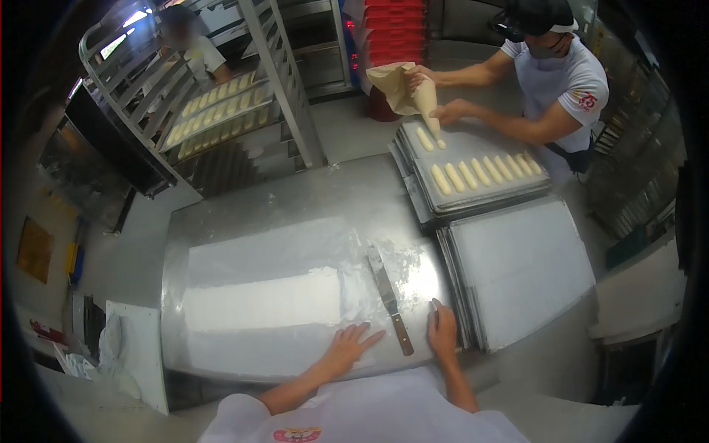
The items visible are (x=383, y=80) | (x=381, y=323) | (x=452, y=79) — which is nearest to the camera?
(x=381, y=323)

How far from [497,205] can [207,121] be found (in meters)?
0.875

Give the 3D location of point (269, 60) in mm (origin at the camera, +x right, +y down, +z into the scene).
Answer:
(-194, -388, 433)

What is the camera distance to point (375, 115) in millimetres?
2163

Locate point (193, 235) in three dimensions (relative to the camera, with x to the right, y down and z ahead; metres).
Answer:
(-0.588, 0.068, 0.711)

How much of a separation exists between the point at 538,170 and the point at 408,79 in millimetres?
520

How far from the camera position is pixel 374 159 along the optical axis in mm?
800

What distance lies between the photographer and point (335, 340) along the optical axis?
0.475 metres

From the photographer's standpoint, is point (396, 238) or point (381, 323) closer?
point (381, 323)

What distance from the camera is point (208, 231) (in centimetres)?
71.3

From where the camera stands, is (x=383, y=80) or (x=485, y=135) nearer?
(x=485, y=135)

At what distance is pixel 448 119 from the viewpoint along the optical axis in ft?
1.964

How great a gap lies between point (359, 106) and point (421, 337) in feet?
7.111

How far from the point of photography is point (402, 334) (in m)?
0.503

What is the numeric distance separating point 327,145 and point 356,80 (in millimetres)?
789

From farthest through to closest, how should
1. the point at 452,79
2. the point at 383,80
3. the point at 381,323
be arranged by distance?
the point at 383,80
the point at 452,79
the point at 381,323

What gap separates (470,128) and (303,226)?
60.8cm

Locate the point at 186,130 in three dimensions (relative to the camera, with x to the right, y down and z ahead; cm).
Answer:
(-52.6, -28.4, 55.7)

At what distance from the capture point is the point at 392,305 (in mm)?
556

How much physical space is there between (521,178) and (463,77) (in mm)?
393

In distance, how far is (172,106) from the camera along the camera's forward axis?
1.927 feet

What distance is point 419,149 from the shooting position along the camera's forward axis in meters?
0.609
